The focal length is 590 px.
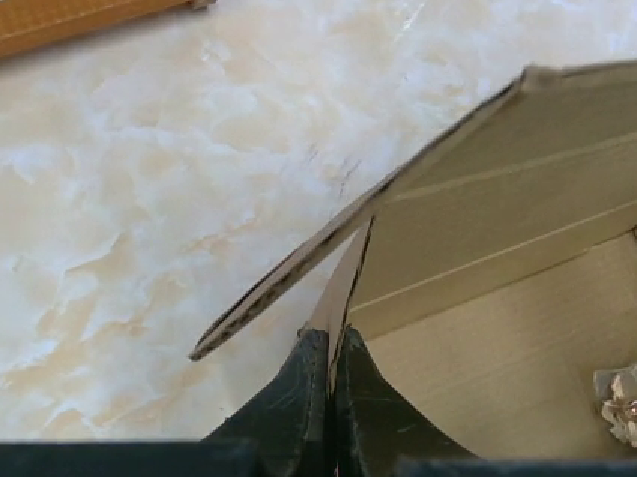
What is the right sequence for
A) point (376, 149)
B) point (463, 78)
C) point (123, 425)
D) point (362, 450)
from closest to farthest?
point (362, 450) → point (123, 425) → point (376, 149) → point (463, 78)

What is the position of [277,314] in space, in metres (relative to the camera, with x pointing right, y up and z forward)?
(-0.017, -0.031, 0.236)

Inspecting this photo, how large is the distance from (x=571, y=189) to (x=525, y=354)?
11.4cm

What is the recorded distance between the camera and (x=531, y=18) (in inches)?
12.14

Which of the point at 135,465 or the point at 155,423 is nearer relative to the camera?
the point at 135,465

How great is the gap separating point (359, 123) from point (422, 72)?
45mm

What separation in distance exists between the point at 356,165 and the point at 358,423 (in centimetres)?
19.0

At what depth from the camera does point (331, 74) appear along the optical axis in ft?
0.914

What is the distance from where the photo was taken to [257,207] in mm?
251

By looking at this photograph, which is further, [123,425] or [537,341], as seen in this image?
[537,341]

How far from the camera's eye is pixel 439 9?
0.301 metres

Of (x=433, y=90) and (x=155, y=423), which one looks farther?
(x=433, y=90)

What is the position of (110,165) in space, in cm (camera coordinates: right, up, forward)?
(-8.7, 3.0, 24.7)

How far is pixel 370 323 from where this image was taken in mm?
212

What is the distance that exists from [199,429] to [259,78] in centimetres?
15.5

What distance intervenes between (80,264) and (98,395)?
5.2cm

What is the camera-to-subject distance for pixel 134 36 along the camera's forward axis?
10.60 inches

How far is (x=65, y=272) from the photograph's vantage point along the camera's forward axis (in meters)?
0.230

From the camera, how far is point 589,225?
20.5cm

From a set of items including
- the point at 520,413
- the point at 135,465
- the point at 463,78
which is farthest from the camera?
the point at 463,78

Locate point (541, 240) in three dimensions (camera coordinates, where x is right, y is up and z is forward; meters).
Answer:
(0.076, -0.001, 0.197)

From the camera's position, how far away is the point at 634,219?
9.29 inches

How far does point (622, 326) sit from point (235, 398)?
6.66 inches
